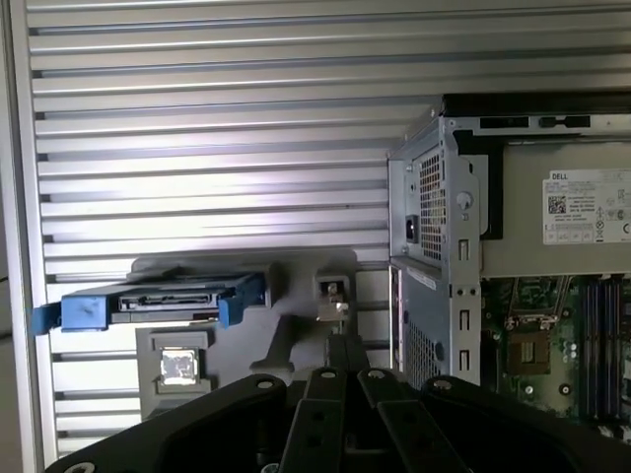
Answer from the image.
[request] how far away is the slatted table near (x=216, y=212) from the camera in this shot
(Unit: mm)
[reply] 378 mm
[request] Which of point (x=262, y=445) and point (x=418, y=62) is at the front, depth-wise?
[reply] Point (x=262, y=445)
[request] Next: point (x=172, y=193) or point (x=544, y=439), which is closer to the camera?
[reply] Point (x=544, y=439)
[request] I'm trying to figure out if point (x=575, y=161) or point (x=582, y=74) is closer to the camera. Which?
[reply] Point (x=575, y=161)
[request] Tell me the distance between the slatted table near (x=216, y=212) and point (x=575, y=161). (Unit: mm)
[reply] 292 mm
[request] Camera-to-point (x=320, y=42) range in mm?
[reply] 368 mm
